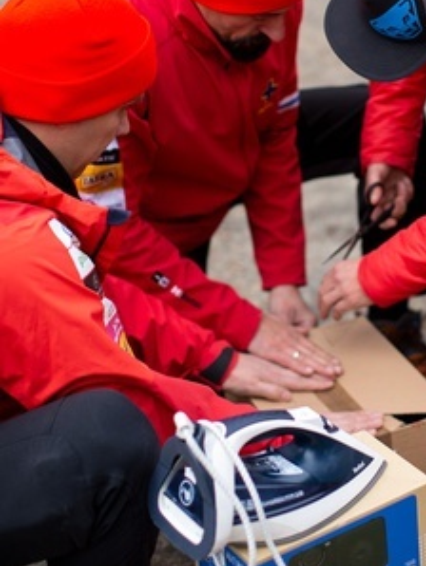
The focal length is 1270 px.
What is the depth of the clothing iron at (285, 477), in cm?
195.9
